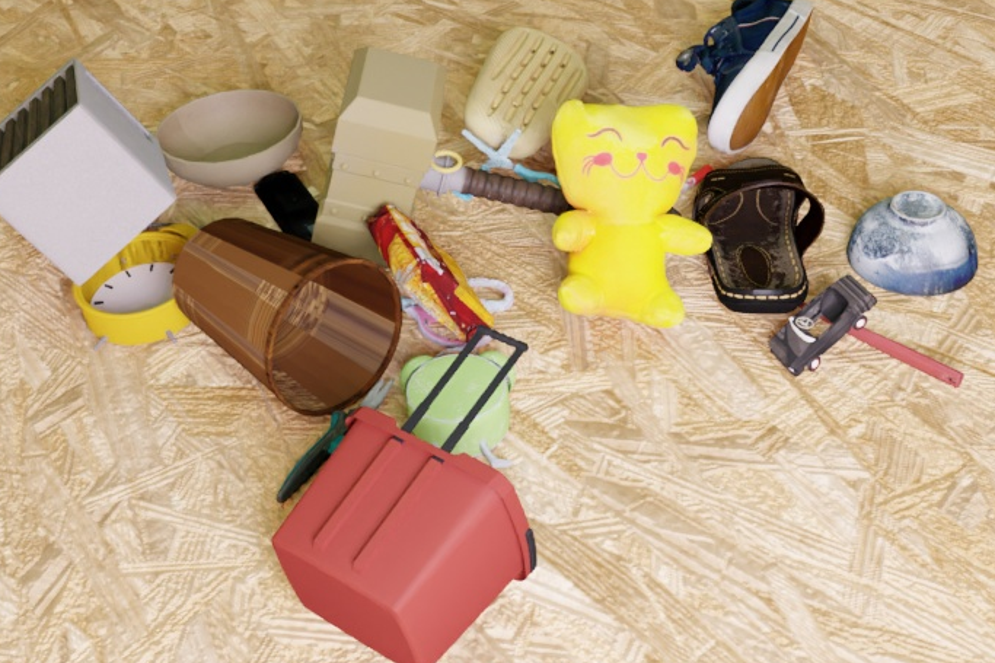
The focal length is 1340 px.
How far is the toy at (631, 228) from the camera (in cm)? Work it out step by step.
Opposite edges: (631, 105), (632, 321)
True size parallel to the image plane: about 18.5 cm
Size in pixels = sqrt((632 - 631)^2 + (321 - 105)^2) = 216 px
Depth = focal length * true size / size in pixels = 1340 * 18.5 / 216 = 114.8 cm
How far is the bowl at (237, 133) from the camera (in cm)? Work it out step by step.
Opposite edges: (156, 137), (301, 122)
True size parallel to the image plane: about 15.2 cm
Size in pixels = sqrt((301 - 156)^2 + (137 - 122)^2) = 146 px
Depth = focal length * true size / size in pixels = 1340 * 15.2 / 146 = 139.5 cm
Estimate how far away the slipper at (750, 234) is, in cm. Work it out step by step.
Opposite edges: (758, 157), (758, 313)
True size parallel to the image plane: about 13.9 cm
Size in pixels = 313 - 157 = 156 px
Depth = focal length * true size / size in pixels = 1340 * 13.9 / 156 = 119.4 cm
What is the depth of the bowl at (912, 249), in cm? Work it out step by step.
Opposite edges: (846, 246), (977, 246)
True size parallel to the image plane: about 11.6 cm
Size in pixels = 977 - 846 = 131 px
Depth = focal length * true size / size in pixels = 1340 * 11.6 / 131 = 118.7 cm
